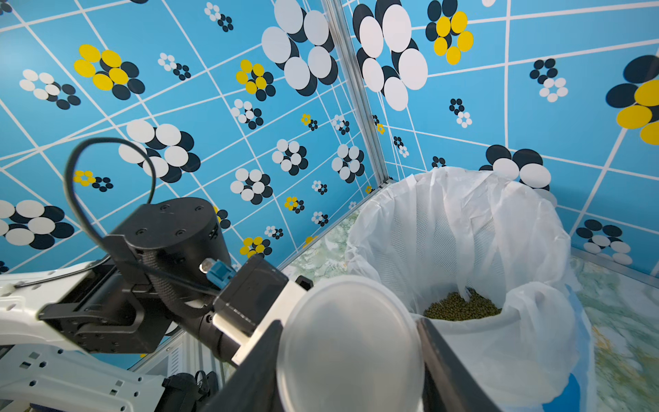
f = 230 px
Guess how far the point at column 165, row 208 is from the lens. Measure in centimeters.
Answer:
19.1 cm
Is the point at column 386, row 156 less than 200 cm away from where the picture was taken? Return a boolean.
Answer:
True
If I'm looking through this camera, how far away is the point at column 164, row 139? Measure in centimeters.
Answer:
53.2 cm
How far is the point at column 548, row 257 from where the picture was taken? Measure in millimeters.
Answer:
221 mm
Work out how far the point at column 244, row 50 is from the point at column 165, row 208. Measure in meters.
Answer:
0.524 m
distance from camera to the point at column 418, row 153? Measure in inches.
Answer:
28.3 in
